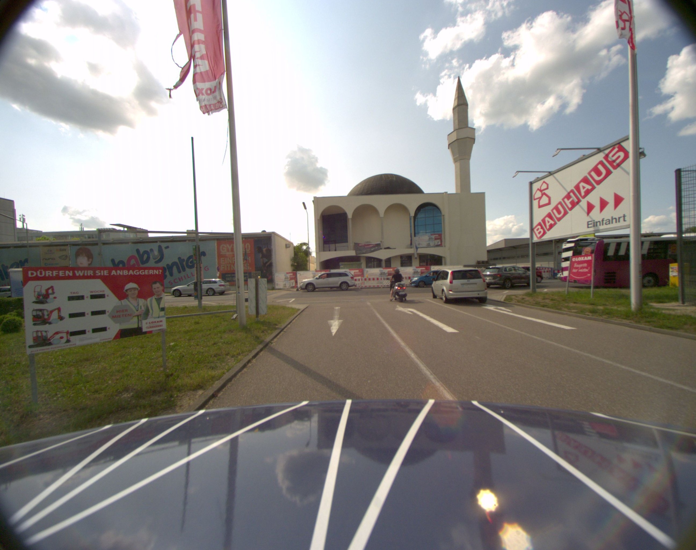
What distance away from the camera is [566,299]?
32.8 feet

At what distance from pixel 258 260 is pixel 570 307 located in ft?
103

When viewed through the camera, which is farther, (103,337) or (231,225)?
(231,225)

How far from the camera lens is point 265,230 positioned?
33.0 m

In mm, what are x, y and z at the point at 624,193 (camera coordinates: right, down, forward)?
(8939, -2717, 7928)

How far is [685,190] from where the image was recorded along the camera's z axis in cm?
716

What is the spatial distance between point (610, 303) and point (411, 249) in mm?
24370

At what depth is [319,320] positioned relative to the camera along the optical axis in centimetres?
867

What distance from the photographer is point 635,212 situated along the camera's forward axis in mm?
6379

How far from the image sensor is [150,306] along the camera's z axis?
3.63 meters

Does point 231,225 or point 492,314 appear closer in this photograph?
point 231,225

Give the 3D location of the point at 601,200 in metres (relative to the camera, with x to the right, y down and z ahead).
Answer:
(8.89, -2.71, 8.61)

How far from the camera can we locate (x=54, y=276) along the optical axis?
1470 centimetres

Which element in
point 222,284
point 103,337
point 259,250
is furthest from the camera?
point 259,250

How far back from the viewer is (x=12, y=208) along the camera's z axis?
74.3 metres

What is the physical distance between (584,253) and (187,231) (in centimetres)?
5219

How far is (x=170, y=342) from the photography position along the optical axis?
19.5ft

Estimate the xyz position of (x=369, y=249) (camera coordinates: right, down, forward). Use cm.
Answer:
(270, -373, 3286)

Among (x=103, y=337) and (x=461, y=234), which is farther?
(x=461, y=234)

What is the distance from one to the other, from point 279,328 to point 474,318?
636 centimetres

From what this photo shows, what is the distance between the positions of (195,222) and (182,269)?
26.0m

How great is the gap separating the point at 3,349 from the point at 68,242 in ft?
127

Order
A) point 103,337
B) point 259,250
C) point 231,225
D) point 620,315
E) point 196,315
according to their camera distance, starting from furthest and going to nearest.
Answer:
1. point 259,250
2. point 196,315
3. point 620,315
4. point 231,225
5. point 103,337
